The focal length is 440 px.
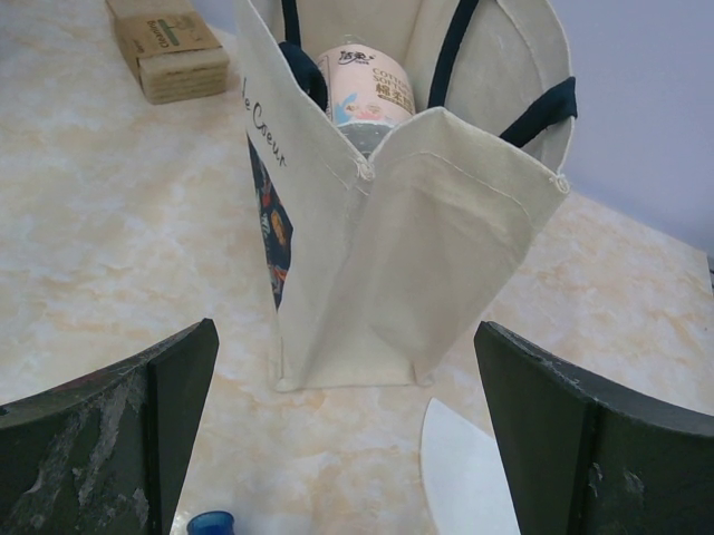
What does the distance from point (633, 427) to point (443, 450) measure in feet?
1.104

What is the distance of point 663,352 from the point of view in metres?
0.497

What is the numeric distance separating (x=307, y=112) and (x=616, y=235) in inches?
21.45

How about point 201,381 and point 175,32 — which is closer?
point 201,381

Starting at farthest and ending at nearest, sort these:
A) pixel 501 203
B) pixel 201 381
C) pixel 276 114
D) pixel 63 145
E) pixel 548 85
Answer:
1. pixel 63 145
2. pixel 548 85
3. pixel 276 114
4. pixel 501 203
5. pixel 201 381

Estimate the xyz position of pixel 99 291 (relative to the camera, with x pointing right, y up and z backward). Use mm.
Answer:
(-225, -18, -379)

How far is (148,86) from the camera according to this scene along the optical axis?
489 mm

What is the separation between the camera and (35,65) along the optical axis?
19.70 inches

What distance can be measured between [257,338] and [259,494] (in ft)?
0.415

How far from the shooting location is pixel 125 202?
0.433 metres

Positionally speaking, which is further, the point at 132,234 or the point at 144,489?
the point at 132,234

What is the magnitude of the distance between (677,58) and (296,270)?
494 millimetres

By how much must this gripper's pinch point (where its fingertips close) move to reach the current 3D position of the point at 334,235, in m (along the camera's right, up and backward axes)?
(-0.008, 0.038, -0.069)

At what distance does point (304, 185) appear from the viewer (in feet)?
0.800

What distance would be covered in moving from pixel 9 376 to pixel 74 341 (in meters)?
0.047

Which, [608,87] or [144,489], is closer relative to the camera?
[144,489]

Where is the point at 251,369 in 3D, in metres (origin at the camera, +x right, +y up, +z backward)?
(-0.090, -0.084, -0.375)

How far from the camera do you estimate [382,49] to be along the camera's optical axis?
17.37 inches

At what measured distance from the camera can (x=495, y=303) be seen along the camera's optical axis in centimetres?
47.6

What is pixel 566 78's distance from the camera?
251 mm

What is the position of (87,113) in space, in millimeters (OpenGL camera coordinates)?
(-300, 176, -482)

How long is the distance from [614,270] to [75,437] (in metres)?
0.609

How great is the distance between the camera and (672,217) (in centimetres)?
61.7

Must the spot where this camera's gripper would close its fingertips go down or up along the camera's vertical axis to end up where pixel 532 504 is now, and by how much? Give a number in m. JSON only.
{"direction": "down", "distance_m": 0.036}

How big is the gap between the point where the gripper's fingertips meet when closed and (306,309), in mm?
150

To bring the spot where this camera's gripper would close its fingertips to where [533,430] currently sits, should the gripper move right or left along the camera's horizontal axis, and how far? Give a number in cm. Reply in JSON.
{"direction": "right", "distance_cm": 4.6}

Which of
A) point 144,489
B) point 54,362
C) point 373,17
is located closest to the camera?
point 144,489
